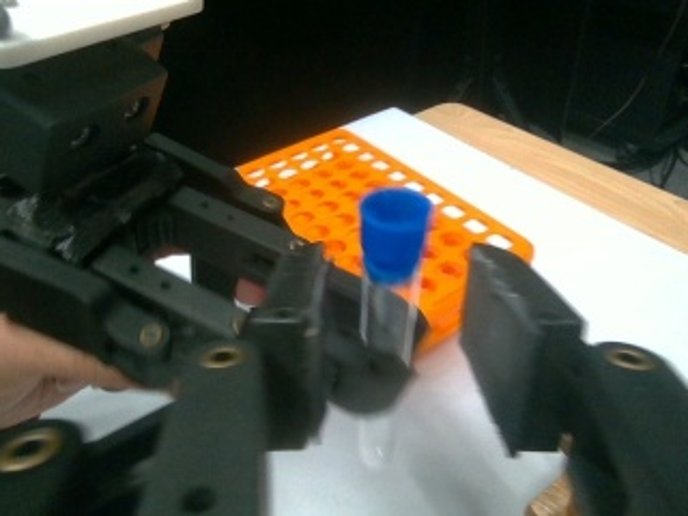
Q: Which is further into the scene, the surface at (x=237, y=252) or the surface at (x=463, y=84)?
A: surface at (x=463, y=84)
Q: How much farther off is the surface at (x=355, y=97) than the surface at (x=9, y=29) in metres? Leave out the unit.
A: 1.247
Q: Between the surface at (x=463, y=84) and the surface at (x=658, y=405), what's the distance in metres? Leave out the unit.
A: 1.669
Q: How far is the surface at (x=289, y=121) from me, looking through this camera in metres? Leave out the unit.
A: 1.224
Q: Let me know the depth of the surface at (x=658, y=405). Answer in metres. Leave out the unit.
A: 0.060
